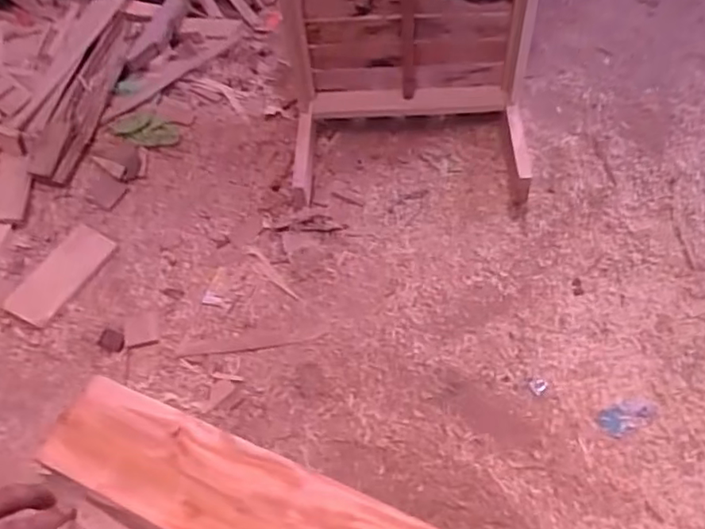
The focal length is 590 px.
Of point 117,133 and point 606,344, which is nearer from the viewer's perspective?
point 606,344

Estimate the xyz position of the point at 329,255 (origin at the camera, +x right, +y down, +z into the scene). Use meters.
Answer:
(-0.059, -0.024, 1.523)

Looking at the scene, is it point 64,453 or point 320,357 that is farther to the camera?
point 320,357

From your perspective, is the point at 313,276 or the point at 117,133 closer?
the point at 313,276

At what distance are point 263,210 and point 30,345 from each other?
618 millimetres

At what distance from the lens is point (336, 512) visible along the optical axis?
0.50 metres

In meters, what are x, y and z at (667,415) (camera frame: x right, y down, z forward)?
(0.640, 0.308, 1.163)

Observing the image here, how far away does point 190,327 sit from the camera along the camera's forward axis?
4.576 ft

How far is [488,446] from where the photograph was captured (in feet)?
3.82

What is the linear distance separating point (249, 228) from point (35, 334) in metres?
0.54

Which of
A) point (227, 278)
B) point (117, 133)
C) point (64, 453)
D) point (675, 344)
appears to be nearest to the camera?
point (64, 453)

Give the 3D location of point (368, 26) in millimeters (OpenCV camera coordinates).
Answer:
(44, -629, 1550)

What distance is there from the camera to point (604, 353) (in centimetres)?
127.5

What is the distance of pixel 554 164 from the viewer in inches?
64.69

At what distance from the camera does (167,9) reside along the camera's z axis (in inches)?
71.08

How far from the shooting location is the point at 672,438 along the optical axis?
3.713ft

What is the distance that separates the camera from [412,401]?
1.26 metres

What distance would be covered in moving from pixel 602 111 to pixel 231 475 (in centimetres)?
165.4

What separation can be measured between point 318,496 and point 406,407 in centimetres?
76.2

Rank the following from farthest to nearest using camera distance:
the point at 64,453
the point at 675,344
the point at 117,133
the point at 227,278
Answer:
the point at 117,133 > the point at 227,278 > the point at 675,344 > the point at 64,453

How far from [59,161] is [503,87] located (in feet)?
4.03

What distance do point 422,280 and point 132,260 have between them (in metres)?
0.71

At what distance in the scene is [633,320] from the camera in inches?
51.63
